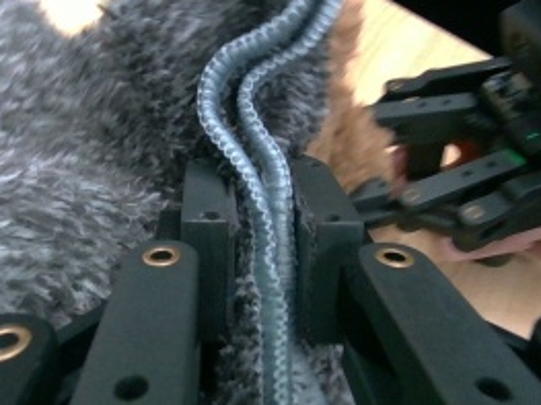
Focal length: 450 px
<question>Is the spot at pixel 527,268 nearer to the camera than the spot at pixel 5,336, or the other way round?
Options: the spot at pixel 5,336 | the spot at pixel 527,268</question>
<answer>the spot at pixel 5,336</answer>
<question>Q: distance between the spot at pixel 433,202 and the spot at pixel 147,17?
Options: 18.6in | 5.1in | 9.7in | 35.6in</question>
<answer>5.1in</answer>
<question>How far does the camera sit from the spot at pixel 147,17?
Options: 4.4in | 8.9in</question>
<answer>4.4in</answer>
